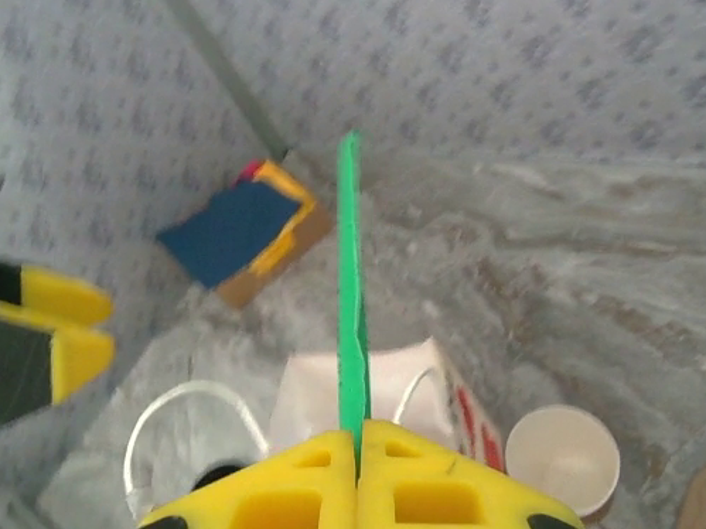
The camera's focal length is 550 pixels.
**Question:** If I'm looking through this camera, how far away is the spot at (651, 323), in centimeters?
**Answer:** About 57.5 centimeters

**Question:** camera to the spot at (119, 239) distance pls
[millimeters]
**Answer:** About 877 millimeters

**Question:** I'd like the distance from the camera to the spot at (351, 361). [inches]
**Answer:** About 4.3 inches

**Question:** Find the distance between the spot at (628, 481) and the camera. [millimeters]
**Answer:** About 501 millimeters

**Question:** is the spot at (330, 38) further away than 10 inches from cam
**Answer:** Yes

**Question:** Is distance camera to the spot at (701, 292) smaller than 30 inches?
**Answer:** Yes

